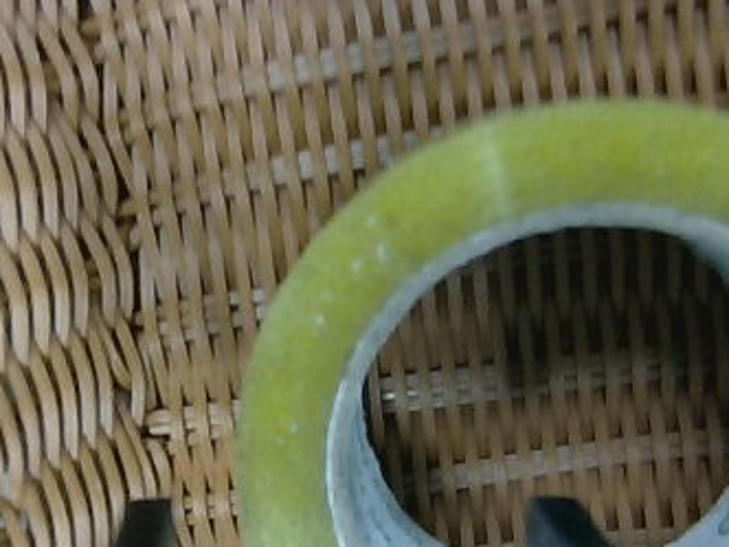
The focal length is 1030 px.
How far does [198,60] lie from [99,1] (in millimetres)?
24

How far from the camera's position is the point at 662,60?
20.9cm

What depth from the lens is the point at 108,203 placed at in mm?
215

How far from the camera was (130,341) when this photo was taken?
0.217m

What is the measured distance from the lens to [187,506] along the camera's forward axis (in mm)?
224

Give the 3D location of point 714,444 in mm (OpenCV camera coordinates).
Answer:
(71, 35, 214)

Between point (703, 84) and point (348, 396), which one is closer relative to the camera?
point (348, 396)

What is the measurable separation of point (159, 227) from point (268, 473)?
2.72 inches

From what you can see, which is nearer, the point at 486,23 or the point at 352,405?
the point at 352,405

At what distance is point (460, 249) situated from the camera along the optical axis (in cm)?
16.4

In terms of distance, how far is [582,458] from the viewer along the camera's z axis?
21.5 centimetres

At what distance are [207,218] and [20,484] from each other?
0.068 metres

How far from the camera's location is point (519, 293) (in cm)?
21.3

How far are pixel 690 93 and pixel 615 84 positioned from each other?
0.049ft

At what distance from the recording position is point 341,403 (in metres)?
0.171

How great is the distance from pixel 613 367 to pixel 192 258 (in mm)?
91

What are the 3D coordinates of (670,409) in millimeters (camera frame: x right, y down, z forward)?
(62, 28, 214)

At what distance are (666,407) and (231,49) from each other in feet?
0.379

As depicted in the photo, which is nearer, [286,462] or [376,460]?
[286,462]

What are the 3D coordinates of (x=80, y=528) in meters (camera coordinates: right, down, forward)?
(-0.056, 0.051, 0.199)

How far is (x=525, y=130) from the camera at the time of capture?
0.159 meters
